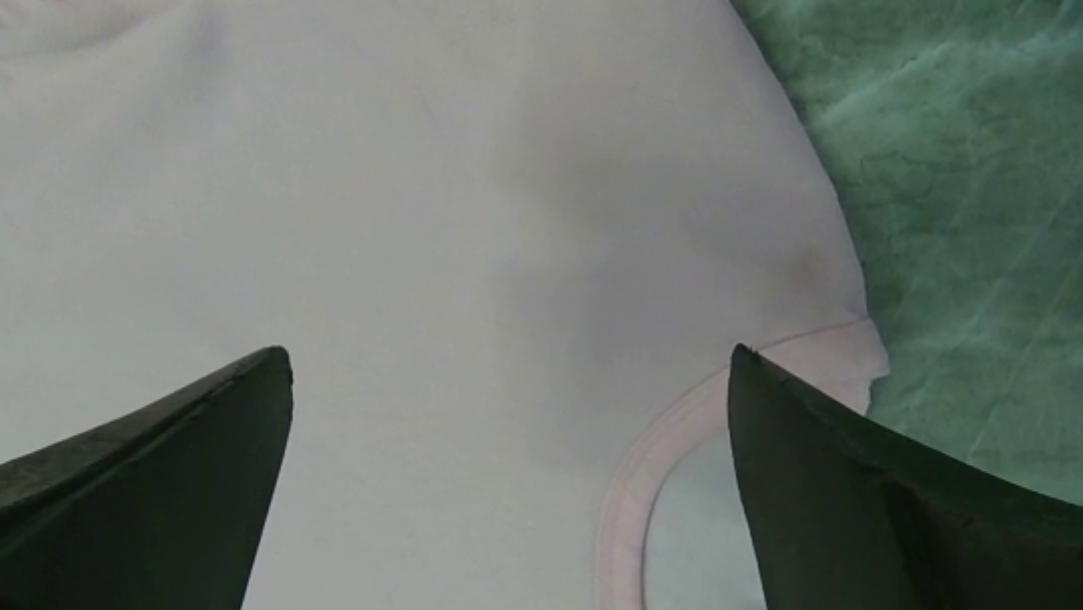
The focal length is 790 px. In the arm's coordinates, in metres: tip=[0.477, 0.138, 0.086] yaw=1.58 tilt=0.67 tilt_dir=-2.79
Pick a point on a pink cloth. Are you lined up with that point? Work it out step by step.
Pink cloth: pixel (380, 195)
Where the gripper would land if it went straight down: (582, 276)
Error right in the picture ≈ -0.058 m
Error up in the picture ≈ 0.021 m
Picture right, in the arm's axes = (cos(yaw), sin(yaw)) = (cos(1.58), sin(1.58)) = (-0.009, 1.000)
Picture up, in the arm's axes = (-sin(yaw), cos(yaw)) = (-1.000, -0.009)
Move = error right × picture right + error up × picture up = -0.058 × (-0.009, 1.000) + 0.021 × (-1.000, -0.009) = (-0.020, -0.058) m
Goal = tip + move = (0.477, 0.138) + (-0.020, -0.058) = (0.457, 0.080) m
Distance to move = √((-0.020)² + (-0.058)²) = 0.061 m
Lined up (within 0.02 m)? 0.061 ≥ 0.02, so no
